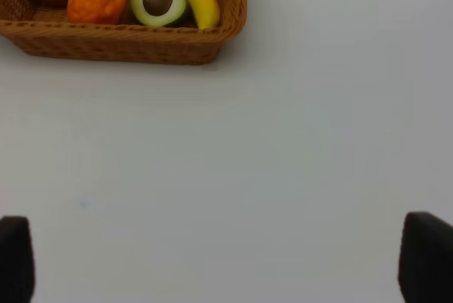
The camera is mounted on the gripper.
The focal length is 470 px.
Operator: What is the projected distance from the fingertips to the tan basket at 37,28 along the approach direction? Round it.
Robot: 39 centimetres.
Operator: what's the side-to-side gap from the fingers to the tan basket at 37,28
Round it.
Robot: 18 centimetres left.
